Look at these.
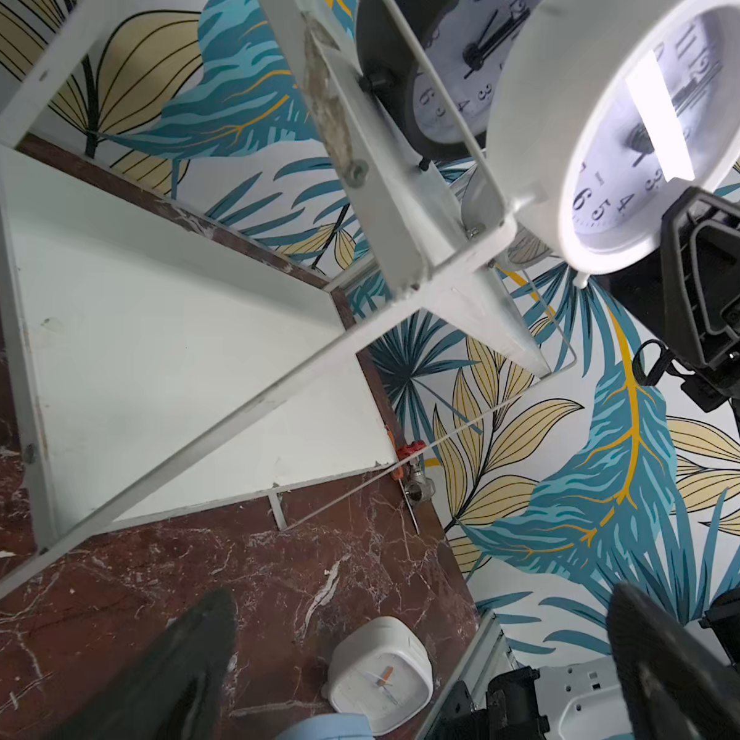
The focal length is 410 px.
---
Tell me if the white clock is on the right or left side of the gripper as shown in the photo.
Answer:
right
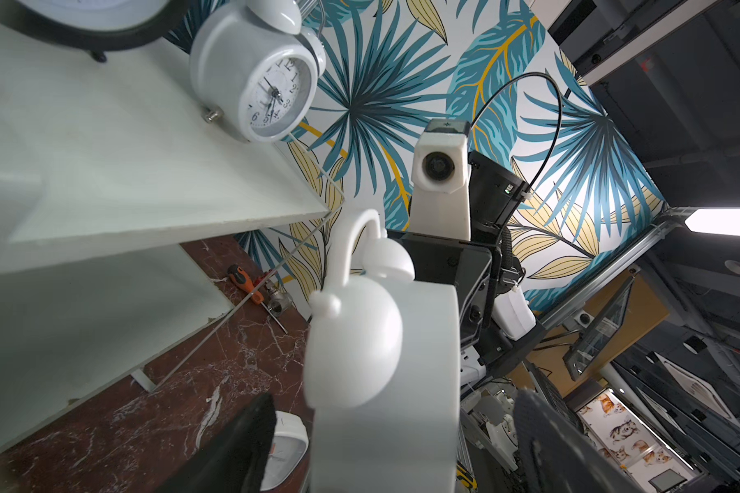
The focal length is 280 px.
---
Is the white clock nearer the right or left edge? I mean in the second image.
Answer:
left
